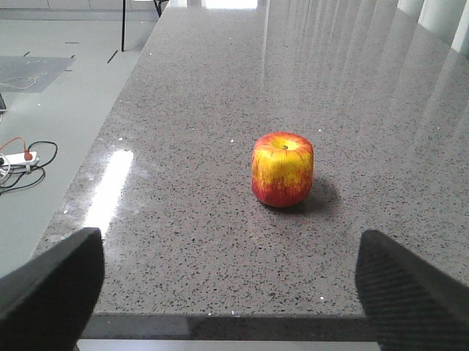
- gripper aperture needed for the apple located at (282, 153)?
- 5.9 centimeters
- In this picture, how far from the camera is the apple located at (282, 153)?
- 34.6 centimeters
